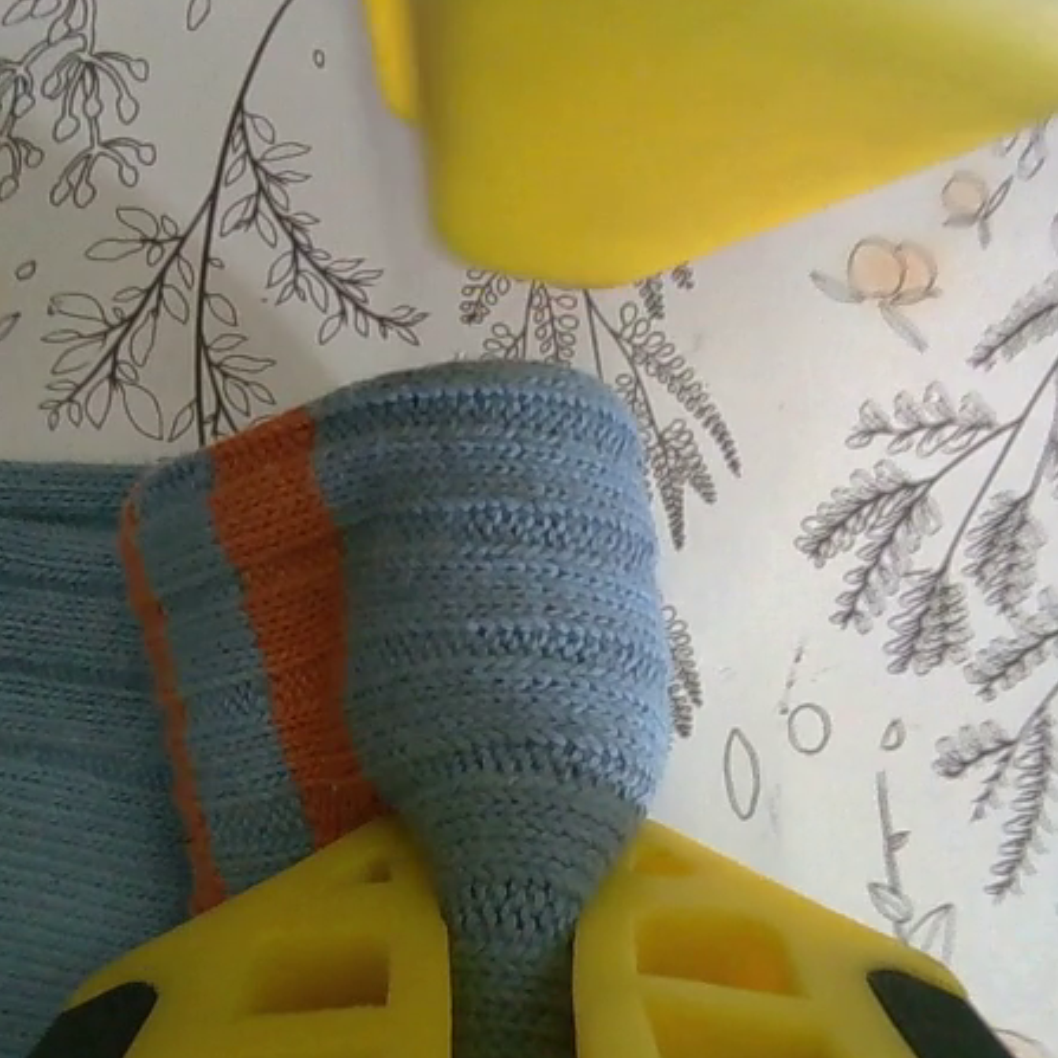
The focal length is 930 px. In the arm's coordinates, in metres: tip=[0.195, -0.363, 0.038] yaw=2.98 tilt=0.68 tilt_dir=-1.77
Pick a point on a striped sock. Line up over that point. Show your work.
Striped sock: at (439, 583)
Where the gripper would land: (511, 873)
Gap right in the picture ~ -0.006 m
Gap up in the picture ~ 0.026 m
Picture right, in the arm's axes = (cos(yaw), sin(yaw)) = (cos(2.98), sin(2.98)) = (-0.987, 0.161)
Picture up, in the arm's axes = (-sin(yaw), cos(yaw)) = (-0.161, -0.987)
Move = gap right * picture right + gap up * picture up = -0.006 * (-0.987, 0.161) + 0.026 * (-0.161, -0.987) = (0.002, -0.027) m
Goal = tip + move = (0.195, -0.363) + (0.002, -0.027) = (0.197, -0.390) m
Distance to move = sqrt(0.002**2 + (-0.027)**2) = 0.027 m
Lined up before moving (within 0.02 m)? 0.027 >= 0.02, so no
